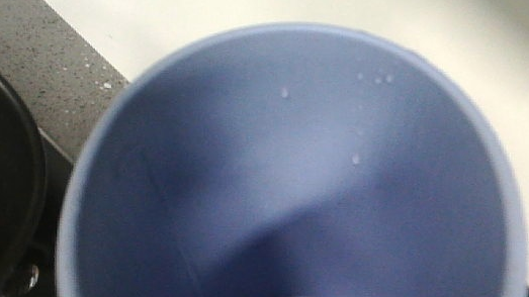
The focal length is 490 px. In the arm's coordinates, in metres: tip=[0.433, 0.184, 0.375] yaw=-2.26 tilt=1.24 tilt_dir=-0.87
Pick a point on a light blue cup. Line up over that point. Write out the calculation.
Light blue cup: at (293, 210)
Going straight down, the gripper lands at: (297, 268)
Offset right in the image ≈ 0.000 m
Offset up in the image ≈ 0.018 m
Image right, in the arm's axes = (cos(yaw), sin(yaw)) = (cos(-2.26), sin(-2.26)) = (-0.636, -0.772)
Image up, in the arm's axes = (-sin(yaw), cos(yaw)) = (0.772, -0.636)
Move = offset right × image right + offset up × image up = 0.000 × (-0.636, -0.772) + 0.018 × (0.772, -0.636) = (0.014, -0.011) m
Target = tip + move = (0.433, 0.184) + (0.014, -0.011) = (0.447, 0.173) m
Distance to move = √(0.014² + (-0.011)²) = 0.018 m
Lined up before the move (within 0.02 m)? 0.018 < 0.02, so yes
